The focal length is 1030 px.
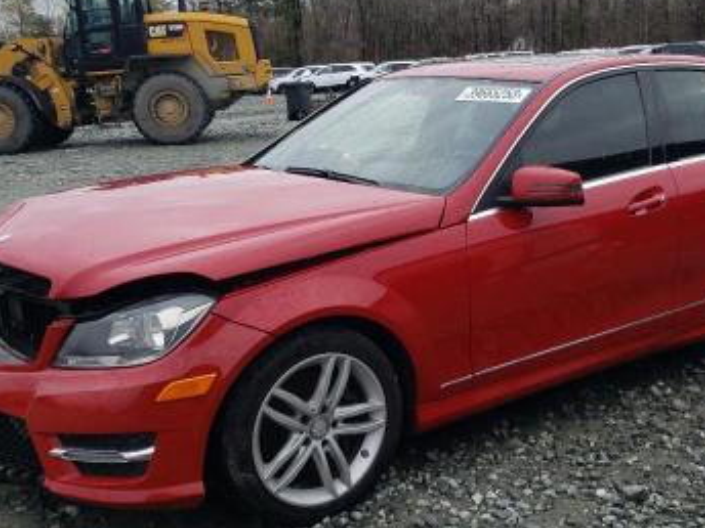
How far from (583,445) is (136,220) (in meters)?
2.07

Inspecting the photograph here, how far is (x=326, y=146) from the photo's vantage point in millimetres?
4905

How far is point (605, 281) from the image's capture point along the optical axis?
445cm

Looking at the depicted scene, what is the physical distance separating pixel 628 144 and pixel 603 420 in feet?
4.21

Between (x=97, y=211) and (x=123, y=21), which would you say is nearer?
(x=97, y=211)

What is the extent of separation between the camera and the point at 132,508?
3.49m

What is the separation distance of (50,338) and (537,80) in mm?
2358

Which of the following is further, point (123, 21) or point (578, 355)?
point (123, 21)

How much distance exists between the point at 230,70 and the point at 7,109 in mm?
4130

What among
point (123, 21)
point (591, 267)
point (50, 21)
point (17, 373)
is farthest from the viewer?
point (50, 21)

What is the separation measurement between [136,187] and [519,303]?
1.75 meters

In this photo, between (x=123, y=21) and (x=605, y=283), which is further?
(x=123, y=21)

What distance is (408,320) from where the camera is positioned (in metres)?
3.87

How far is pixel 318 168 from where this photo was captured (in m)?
4.68

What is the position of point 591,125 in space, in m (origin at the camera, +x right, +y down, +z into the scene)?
(1.08, -0.63, 4.60)

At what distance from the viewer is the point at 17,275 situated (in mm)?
3803

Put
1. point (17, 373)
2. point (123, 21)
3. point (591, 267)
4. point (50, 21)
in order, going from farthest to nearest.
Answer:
point (50, 21)
point (123, 21)
point (591, 267)
point (17, 373)

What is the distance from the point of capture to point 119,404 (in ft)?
11.2

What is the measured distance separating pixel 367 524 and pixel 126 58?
17157 millimetres

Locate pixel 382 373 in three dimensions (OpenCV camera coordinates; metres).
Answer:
(0.11, 0.41, 3.83)

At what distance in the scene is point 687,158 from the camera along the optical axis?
487 cm

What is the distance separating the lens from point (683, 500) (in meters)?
3.84

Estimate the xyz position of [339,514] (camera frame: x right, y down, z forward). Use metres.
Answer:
(-0.05, 0.93, 3.82)
